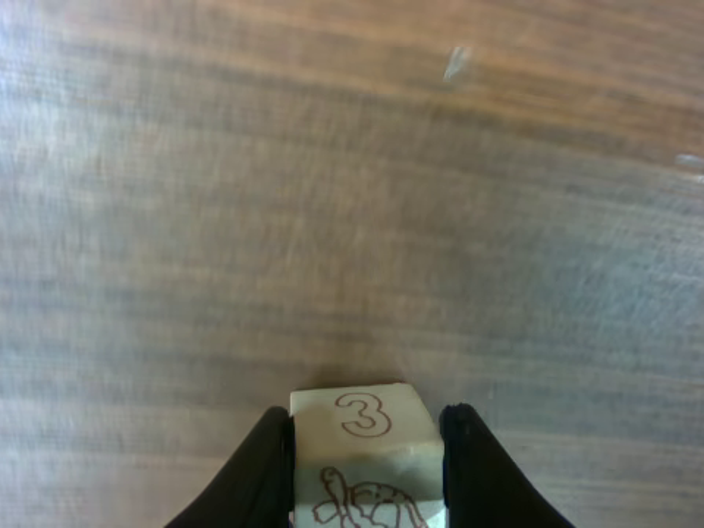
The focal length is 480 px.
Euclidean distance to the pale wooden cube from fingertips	0.3 cm.
